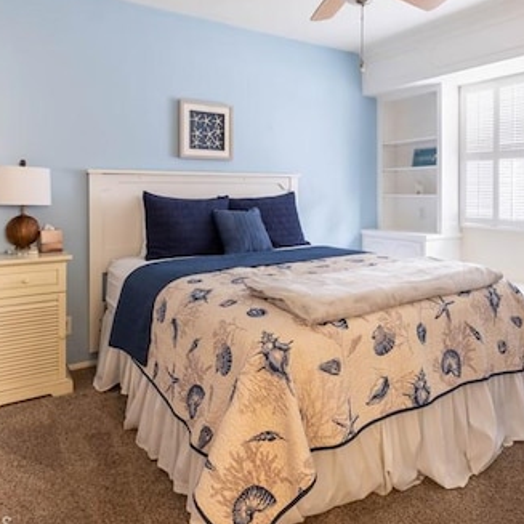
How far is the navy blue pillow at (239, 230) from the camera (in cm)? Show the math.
Endpoints: (214, 210), (273, 248)
Actual size ≈ 46.0 cm
Apparent size = √((273 − 214)² + (248 − 210)²) = 70 px
Focal length ≈ 480 px
Distance = focal length × actual size / apparent size = 480 × 46.0 / 70 = 315.4 cm
